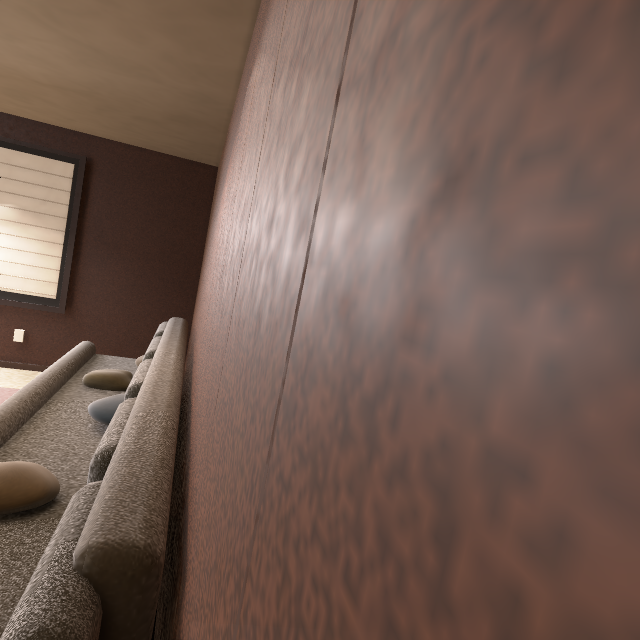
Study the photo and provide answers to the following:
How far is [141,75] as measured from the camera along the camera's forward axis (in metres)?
3.165

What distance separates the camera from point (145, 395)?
2.133 meters

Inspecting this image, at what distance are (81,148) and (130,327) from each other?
2.261 meters

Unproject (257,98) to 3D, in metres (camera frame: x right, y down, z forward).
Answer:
(-0.182, -0.645, 1.293)

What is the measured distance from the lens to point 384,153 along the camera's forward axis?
0.878 ft

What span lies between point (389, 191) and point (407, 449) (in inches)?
5.60

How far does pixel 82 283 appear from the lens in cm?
560.2

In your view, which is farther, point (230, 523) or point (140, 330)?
point (140, 330)

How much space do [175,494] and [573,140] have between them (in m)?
2.546

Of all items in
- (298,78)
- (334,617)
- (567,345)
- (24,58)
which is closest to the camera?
(567,345)

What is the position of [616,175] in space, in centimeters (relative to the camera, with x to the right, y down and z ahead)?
(7.5, -3.7, 11.3)

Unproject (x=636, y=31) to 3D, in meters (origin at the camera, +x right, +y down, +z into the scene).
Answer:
(0.081, -0.074, 0.114)

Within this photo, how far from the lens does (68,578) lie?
984 mm

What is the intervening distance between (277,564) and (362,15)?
0.444 metres

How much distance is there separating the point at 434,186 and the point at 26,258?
630.9cm

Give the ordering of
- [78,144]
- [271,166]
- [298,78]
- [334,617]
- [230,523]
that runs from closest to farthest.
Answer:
1. [334,617]
2. [230,523]
3. [298,78]
4. [271,166]
5. [78,144]

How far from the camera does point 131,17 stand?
2369mm

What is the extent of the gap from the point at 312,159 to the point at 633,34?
1.196 feet

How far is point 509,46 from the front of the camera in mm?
165

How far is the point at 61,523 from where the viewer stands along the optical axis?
3.976 feet

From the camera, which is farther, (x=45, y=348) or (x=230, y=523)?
(x=45, y=348)

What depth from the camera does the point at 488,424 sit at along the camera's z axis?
14.3 centimetres

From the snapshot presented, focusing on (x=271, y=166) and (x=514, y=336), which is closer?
(x=514, y=336)
